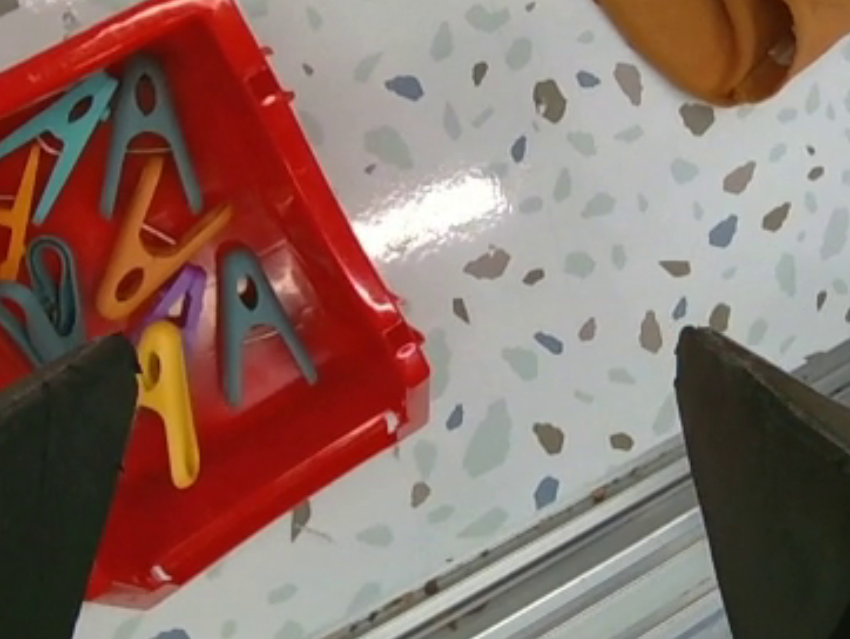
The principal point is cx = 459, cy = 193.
With the camera at the origin and axes x right, y down, z forward, what are the coordinates of the small clip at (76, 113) in cm? (-12.8, -2.7, 30.6)
